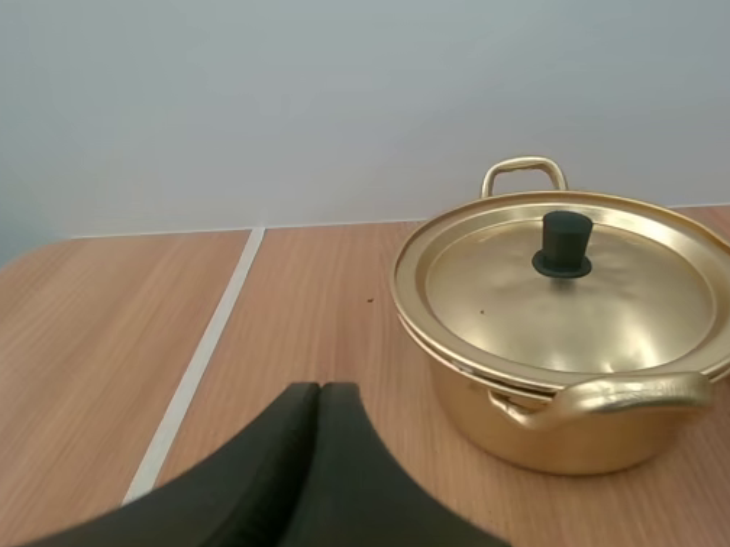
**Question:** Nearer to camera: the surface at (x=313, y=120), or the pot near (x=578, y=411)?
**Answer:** pot near (x=578, y=411)

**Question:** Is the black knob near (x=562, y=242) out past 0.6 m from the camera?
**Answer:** nope

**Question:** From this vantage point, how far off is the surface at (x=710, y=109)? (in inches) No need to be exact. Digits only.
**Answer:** 16

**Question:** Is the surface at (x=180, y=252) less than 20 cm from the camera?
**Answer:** nope

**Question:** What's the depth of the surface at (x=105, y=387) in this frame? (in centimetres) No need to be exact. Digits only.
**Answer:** 34

